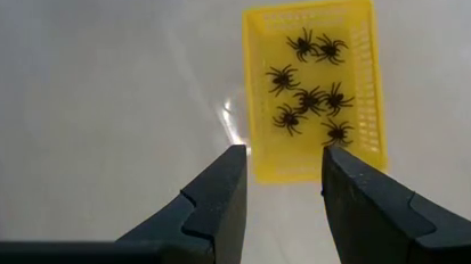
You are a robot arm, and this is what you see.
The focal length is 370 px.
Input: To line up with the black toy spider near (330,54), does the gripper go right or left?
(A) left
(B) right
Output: B
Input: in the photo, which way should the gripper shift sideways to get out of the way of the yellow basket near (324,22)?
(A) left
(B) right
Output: A
